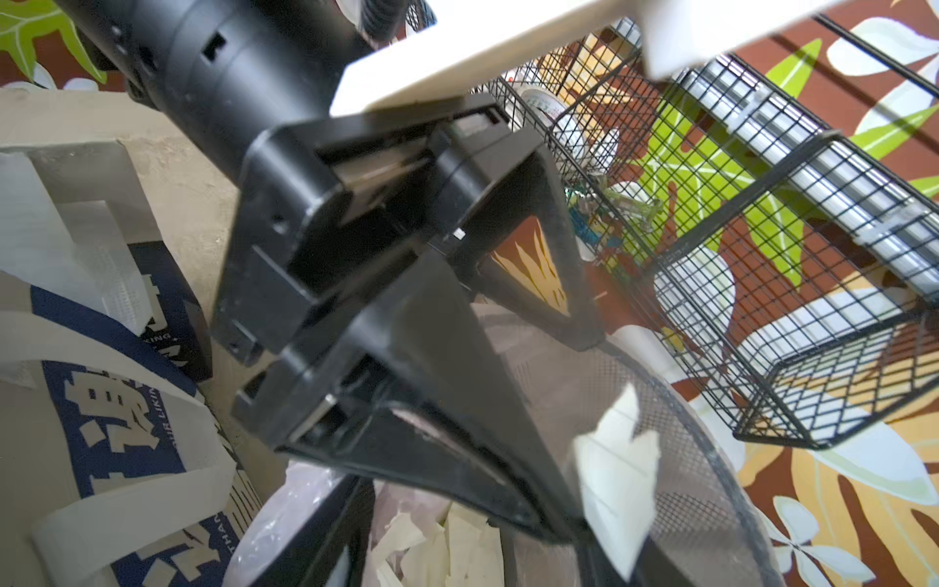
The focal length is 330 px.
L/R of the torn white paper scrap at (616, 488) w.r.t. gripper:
right
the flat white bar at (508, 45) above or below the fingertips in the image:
above
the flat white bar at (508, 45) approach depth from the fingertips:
0.4 inches
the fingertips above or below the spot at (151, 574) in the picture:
above
